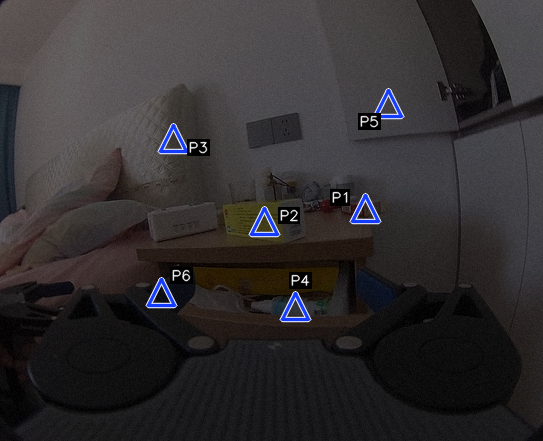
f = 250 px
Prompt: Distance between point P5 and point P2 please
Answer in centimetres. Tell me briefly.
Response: 54cm or so.

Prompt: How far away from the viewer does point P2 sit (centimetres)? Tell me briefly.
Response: Point P2 sits about 34cm away.

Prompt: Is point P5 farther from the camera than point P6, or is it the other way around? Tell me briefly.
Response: I think point P5.

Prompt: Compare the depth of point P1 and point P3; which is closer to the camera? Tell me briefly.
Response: That's point P1.

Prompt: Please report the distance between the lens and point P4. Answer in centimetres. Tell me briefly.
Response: About 33cm.

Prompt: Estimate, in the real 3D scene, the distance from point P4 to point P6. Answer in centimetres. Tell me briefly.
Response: roughly 26cm

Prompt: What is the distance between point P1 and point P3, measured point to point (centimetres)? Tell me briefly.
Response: Close to 62cm.

